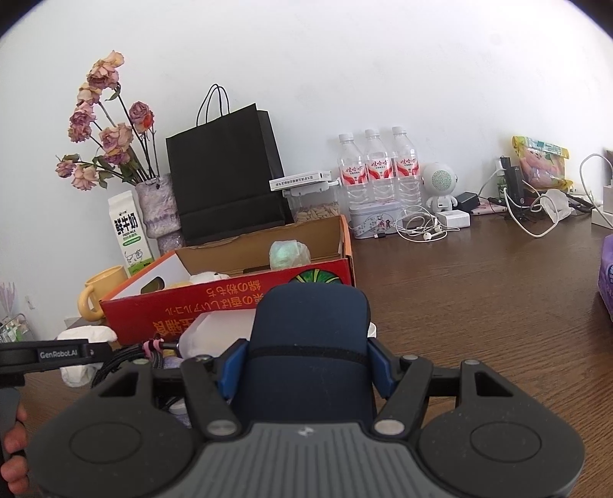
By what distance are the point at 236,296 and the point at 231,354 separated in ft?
0.59

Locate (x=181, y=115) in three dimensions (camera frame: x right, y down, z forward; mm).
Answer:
(-343, -440, 635)

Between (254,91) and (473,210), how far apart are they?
613 mm

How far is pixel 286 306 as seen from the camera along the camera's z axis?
12.4 cm

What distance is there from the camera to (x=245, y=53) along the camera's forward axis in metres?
0.56

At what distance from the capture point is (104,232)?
2.621 feet

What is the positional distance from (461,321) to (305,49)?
69.3cm

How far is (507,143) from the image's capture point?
1.827 ft

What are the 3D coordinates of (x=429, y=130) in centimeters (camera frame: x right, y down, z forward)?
(29.9, -35.8, 58.5)

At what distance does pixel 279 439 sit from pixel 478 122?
2.606 ft

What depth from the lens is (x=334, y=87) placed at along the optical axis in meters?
0.58

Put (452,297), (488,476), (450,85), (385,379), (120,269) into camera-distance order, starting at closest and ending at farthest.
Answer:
(488,476)
(385,379)
(452,297)
(120,269)
(450,85)

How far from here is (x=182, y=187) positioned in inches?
23.89

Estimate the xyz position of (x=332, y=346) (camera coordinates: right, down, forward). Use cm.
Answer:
(1.0, 2.7, 11.1)

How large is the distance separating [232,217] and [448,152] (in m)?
0.55

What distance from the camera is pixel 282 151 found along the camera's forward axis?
652 millimetres

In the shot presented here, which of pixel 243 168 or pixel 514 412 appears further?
pixel 243 168

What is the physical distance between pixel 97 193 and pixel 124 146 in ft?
1.25

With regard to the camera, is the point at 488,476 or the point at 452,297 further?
the point at 452,297

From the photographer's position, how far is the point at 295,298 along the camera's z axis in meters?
0.13

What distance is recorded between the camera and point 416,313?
0.914 ft

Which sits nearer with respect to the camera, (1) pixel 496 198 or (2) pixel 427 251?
(2) pixel 427 251

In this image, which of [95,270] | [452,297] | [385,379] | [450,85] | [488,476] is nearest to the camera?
[488,476]
